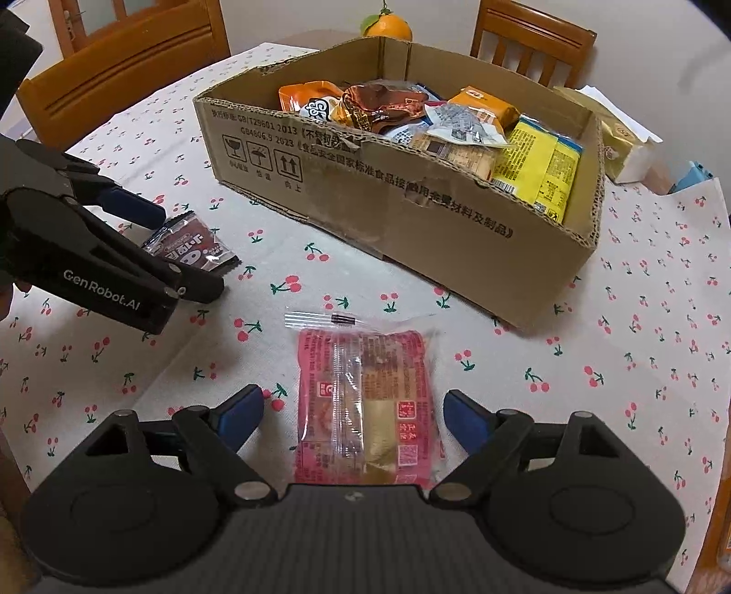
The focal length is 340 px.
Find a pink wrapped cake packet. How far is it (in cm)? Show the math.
Location: (365, 406)
Opposite edges: (298, 399), (432, 402)
Size in the image = √((432 − 298)² + (402 − 399)²) = 134 px
Real size ≈ 5.5 cm
Depth = focal length × real size / size in the image = 340 × 5.5 / 134 = 14.0 cm
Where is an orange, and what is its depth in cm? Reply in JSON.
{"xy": [387, 27], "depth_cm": 36.7}
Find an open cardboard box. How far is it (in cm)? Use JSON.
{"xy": [411, 205], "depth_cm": 15.7}
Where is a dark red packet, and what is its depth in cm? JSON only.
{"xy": [192, 246], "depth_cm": 20.1}
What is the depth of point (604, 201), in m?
0.257
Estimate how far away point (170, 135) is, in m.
0.286
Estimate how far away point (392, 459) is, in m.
0.122
